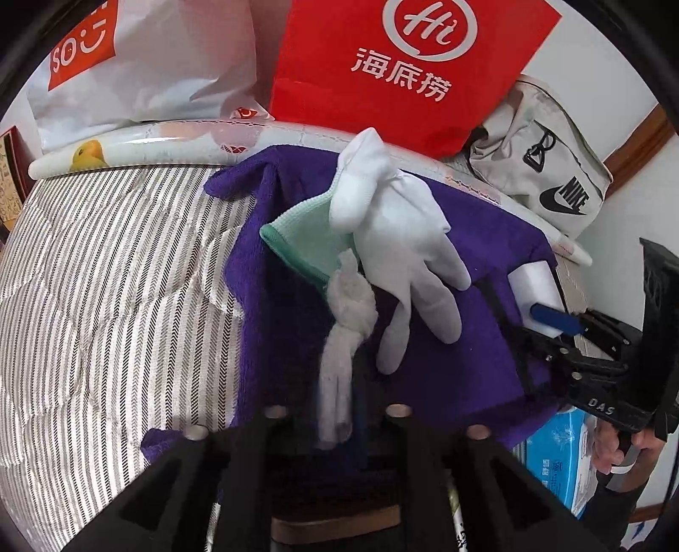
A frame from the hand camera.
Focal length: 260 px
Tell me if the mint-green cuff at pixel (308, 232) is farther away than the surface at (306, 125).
no
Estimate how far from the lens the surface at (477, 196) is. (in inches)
9 in or so.
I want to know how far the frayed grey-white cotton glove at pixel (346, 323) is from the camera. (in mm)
Approximately 120 mm.
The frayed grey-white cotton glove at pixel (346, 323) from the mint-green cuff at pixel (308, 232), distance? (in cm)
Just about 5 cm.
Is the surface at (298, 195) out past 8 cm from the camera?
yes
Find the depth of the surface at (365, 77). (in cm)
18 cm or so.
